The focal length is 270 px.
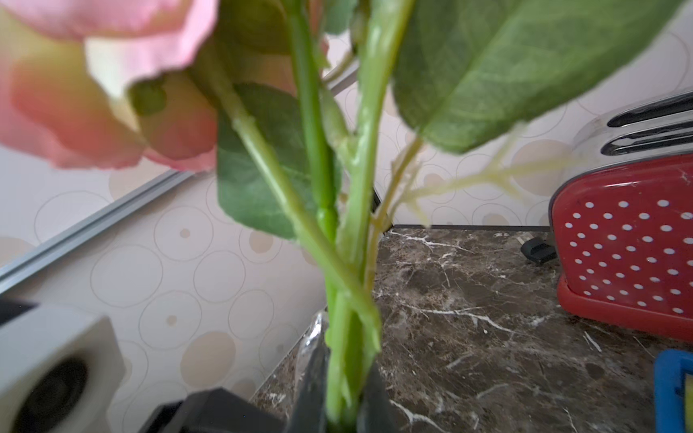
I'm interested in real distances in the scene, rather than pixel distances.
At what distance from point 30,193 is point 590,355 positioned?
0.809 meters

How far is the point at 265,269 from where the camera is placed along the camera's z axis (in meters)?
0.645

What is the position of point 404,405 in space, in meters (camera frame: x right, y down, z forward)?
(0.081, 0.248, 0.389)

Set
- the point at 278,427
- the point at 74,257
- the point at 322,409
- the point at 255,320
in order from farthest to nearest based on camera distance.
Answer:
the point at 255,320 → the point at 74,257 → the point at 278,427 → the point at 322,409

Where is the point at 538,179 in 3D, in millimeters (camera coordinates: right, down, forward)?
(354, -65, 501)

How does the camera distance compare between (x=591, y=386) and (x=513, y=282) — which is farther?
(x=513, y=282)

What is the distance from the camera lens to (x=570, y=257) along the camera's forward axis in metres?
0.320

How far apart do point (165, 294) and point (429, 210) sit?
62.4 cm

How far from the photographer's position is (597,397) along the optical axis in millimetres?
294

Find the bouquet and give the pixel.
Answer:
(324, 218)

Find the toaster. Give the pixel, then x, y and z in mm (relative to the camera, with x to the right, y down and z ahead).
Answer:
(642, 243), at (282, 24, 262)

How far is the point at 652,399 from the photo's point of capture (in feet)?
0.894

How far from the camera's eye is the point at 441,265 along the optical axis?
572 millimetres

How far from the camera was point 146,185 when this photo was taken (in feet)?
1.598

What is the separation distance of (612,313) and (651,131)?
0.622 feet

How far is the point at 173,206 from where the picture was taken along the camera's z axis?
0.532m

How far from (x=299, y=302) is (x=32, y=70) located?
69.3 centimetres

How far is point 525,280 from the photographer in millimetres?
443

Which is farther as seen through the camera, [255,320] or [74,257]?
[255,320]
